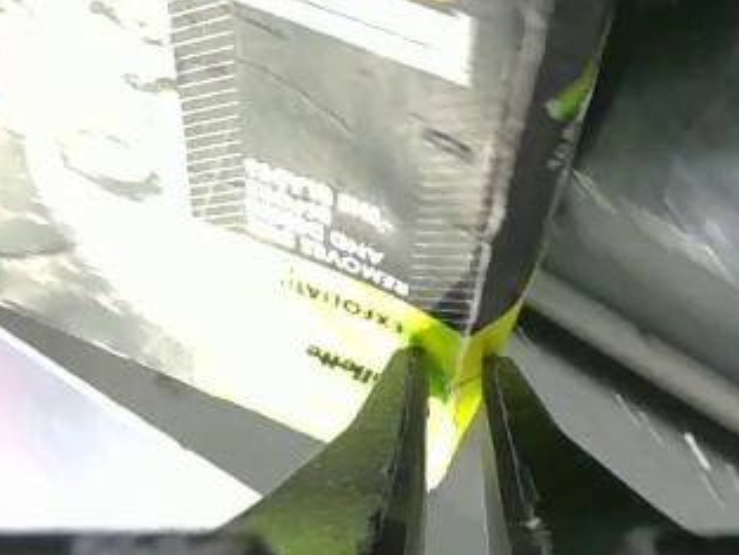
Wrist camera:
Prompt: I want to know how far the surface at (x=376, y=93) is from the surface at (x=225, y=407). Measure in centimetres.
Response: 17.1 centimetres.

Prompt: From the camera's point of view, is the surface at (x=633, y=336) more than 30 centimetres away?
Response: No.

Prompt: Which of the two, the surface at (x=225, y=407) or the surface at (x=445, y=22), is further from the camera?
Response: The surface at (x=225, y=407).

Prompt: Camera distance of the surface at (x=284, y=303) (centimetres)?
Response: 15.0 centimetres.

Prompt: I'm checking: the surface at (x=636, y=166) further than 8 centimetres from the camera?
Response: Yes.

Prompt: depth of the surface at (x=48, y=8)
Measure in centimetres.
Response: 13.0 centimetres.

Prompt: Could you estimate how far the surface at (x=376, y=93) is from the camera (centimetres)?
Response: 11.4 centimetres.

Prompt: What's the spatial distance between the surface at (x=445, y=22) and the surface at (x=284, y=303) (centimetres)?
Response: 6.1 centimetres.

